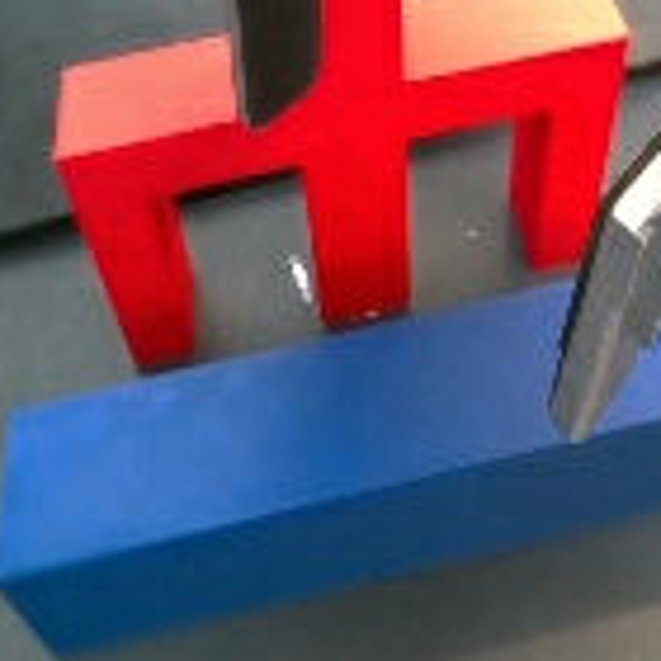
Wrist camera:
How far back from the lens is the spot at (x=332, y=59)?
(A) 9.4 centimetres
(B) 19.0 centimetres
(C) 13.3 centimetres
B
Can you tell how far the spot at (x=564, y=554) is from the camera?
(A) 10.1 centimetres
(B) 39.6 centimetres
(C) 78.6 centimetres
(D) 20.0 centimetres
D
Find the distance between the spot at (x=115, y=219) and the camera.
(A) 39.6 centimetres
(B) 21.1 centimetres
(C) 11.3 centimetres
B
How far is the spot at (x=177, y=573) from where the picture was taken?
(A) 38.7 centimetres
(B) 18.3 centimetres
B
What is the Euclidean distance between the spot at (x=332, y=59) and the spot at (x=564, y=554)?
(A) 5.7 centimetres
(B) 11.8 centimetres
B
